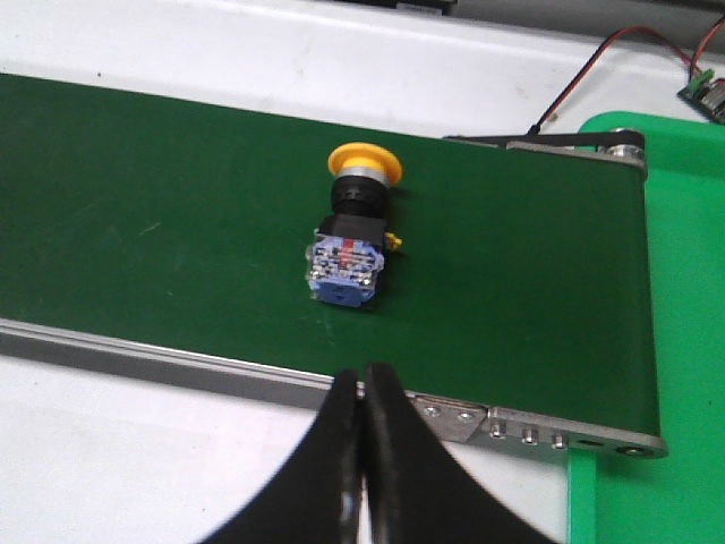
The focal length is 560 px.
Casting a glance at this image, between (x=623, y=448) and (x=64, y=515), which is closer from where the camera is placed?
(x=623, y=448)

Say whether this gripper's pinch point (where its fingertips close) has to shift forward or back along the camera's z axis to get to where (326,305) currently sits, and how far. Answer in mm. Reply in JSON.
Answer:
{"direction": "forward", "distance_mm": 160}

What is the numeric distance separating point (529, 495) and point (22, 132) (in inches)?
13.70

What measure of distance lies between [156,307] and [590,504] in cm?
23.2

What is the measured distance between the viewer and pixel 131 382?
328 mm

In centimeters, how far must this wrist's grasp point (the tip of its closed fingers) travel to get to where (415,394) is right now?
14.7

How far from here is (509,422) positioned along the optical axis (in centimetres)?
25.5

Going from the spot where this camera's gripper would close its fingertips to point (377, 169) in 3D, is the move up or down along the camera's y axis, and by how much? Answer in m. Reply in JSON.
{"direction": "up", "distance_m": 0.077}

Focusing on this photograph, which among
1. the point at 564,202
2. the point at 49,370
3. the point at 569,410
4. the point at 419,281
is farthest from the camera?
the point at 49,370

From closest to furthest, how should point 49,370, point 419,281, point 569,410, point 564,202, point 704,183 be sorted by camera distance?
point 569,410 < point 419,281 < point 564,202 < point 49,370 < point 704,183

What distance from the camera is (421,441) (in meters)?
0.08

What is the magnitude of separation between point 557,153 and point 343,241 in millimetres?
148

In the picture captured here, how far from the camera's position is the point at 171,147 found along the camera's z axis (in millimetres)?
319

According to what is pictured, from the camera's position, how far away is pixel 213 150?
31.8cm

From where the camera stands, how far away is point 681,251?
372mm

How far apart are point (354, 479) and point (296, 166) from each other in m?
0.25

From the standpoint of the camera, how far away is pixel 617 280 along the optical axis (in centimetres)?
28.6

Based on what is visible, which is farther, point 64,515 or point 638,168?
point 638,168

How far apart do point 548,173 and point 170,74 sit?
301 millimetres

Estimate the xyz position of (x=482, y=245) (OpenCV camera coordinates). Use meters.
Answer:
(0.065, -0.007, 0.294)

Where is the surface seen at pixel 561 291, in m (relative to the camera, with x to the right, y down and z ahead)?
(0.102, 0.017, 0.283)

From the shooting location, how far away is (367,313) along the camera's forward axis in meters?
0.28

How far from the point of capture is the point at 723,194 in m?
0.39

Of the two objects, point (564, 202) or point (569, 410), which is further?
point (564, 202)

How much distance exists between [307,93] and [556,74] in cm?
19.8

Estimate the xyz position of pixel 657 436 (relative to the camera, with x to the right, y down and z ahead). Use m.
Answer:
(0.133, 0.079, 0.251)

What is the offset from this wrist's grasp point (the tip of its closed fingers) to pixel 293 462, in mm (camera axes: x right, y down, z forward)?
(-12, -3, -38)
